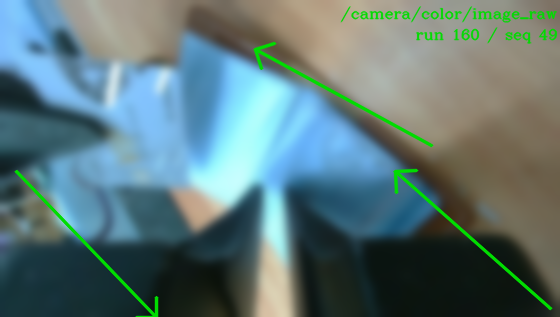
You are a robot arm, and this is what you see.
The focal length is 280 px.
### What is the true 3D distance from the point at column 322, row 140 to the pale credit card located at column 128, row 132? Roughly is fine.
3 inches

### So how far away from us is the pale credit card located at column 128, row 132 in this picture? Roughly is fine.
5 inches

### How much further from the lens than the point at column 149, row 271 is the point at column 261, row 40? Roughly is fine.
5 inches

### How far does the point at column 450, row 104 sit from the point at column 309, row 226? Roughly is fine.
3 inches

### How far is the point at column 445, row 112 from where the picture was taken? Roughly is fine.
4 inches

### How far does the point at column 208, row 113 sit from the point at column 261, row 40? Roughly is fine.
2 inches

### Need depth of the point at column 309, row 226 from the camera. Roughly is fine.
3 inches

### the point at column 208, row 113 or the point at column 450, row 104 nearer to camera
the point at column 450, row 104

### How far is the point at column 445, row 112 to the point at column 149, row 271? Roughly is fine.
4 inches

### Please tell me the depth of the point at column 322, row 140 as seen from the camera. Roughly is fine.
5 inches

